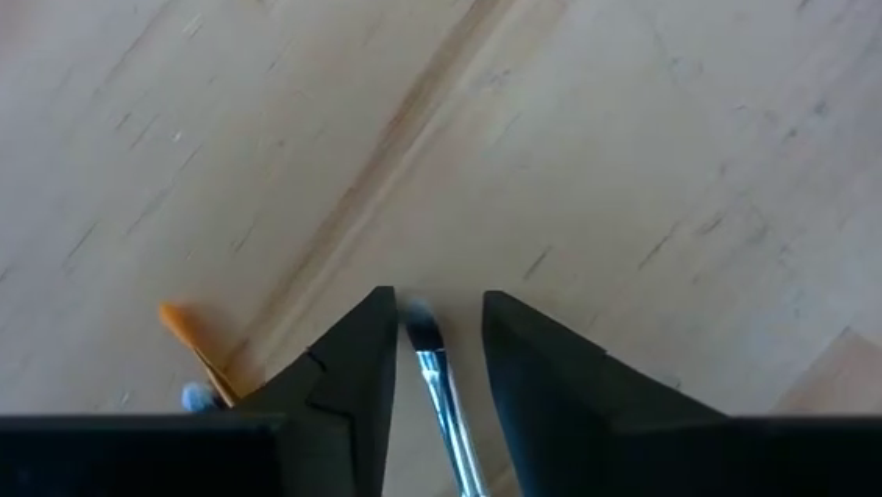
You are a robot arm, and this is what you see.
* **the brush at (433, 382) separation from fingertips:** 0.6 in
